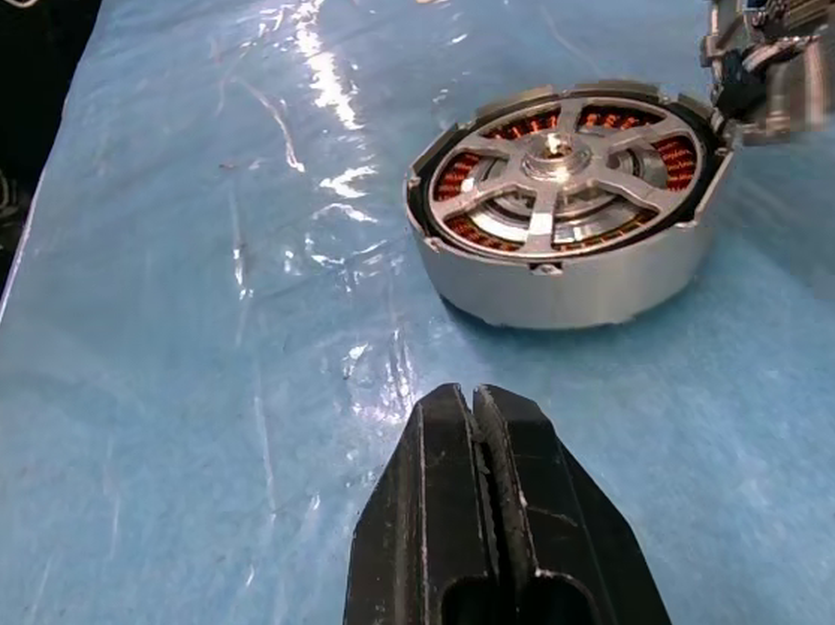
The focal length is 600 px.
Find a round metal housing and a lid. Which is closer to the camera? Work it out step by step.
Round metal housing: pixel (554, 208), depth ~ 16.7 cm
Lid: pixel (787, 54), depth ~ 14.4 cm
Depths: 14.4 < 16.7
Closer: lid
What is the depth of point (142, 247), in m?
0.270
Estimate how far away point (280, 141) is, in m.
0.301
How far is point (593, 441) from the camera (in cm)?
15.0
